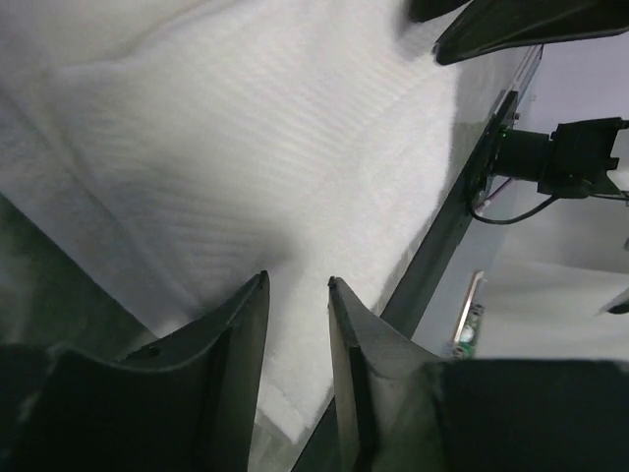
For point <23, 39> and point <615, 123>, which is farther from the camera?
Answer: That would be point <615, 123>.
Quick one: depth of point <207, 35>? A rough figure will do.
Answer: Roughly 12 cm from the viewpoint.
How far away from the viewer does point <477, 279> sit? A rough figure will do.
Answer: Roughly 76 cm from the viewpoint.
